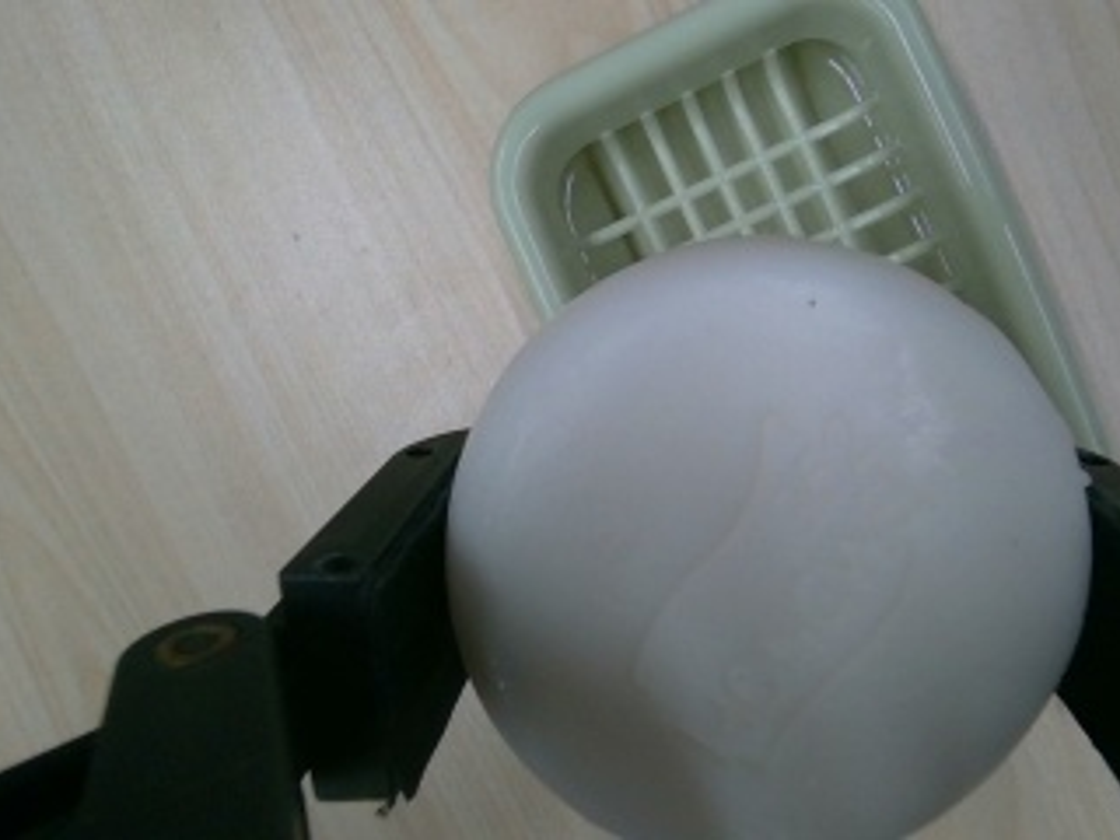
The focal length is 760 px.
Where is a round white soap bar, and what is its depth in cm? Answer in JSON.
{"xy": [768, 537], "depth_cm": 6.7}
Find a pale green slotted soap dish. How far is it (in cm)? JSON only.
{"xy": [768, 120], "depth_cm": 15.2}
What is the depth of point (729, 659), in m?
0.068
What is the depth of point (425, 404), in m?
0.176
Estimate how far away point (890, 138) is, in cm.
14.1
